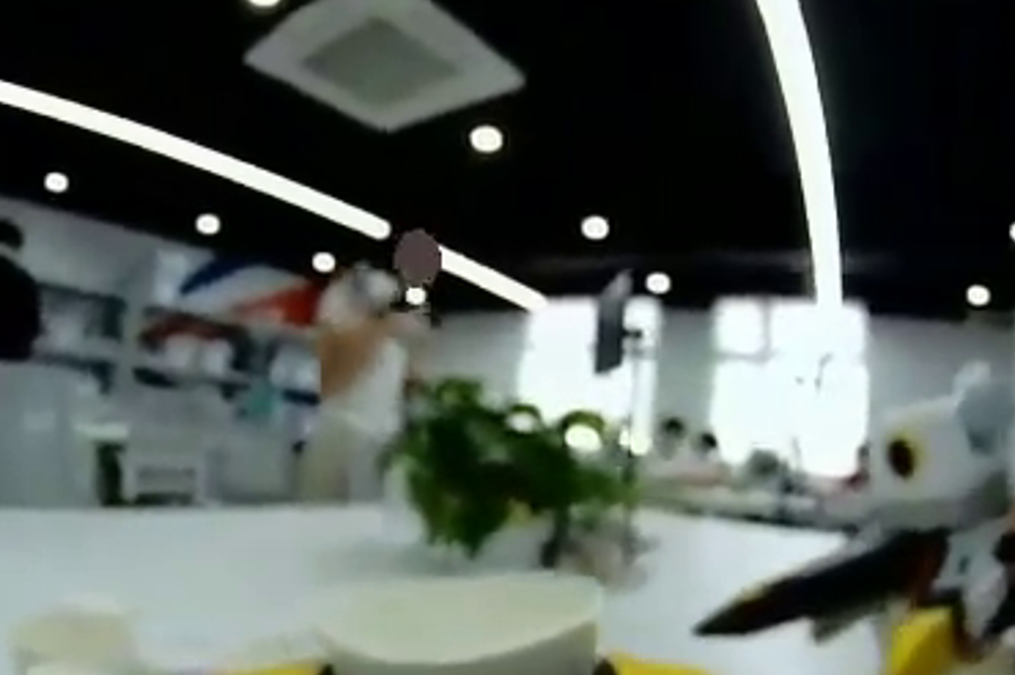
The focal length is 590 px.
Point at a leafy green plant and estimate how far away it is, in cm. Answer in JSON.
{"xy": [486, 467], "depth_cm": 76.3}
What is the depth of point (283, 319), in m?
5.991
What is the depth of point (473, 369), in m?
6.486
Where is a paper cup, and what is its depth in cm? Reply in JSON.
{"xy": [462, 673], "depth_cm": 8.8}
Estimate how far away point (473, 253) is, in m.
5.896
